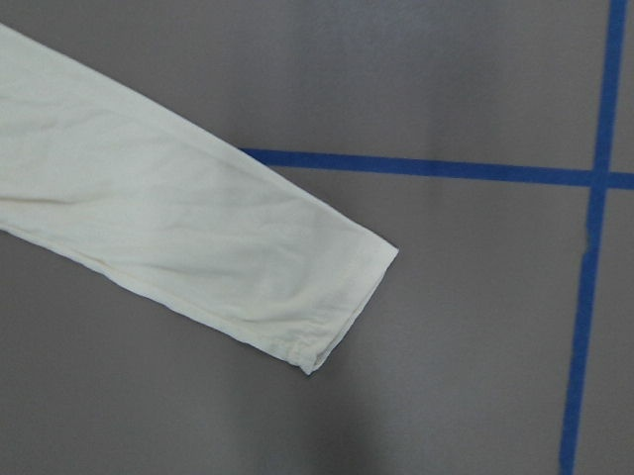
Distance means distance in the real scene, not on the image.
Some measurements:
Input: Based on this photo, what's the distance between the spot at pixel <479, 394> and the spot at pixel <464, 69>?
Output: About 20.6 centimeters, straight-line.
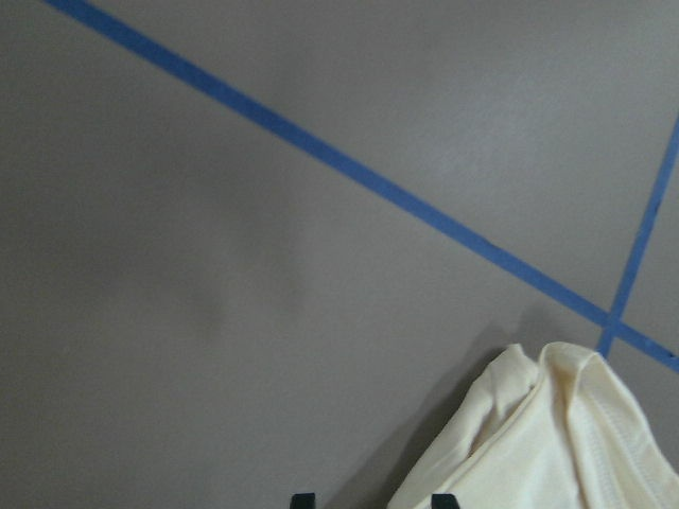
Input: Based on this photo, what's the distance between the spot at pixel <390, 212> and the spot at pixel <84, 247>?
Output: About 14.3 centimeters, straight-line.
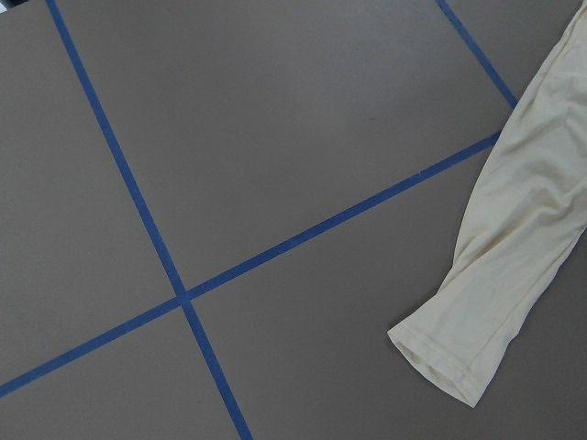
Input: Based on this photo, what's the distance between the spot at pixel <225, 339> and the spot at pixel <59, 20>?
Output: About 39.8 centimeters, straight-line.
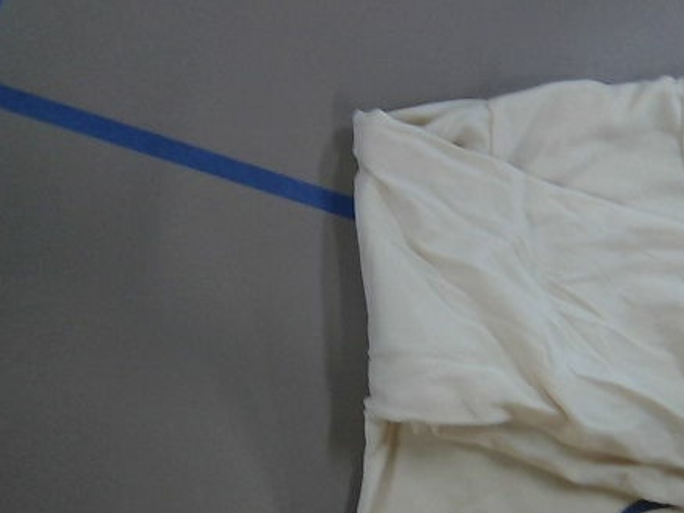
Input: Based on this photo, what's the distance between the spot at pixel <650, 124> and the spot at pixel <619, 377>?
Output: About 13.3 centimeters, straight-line.
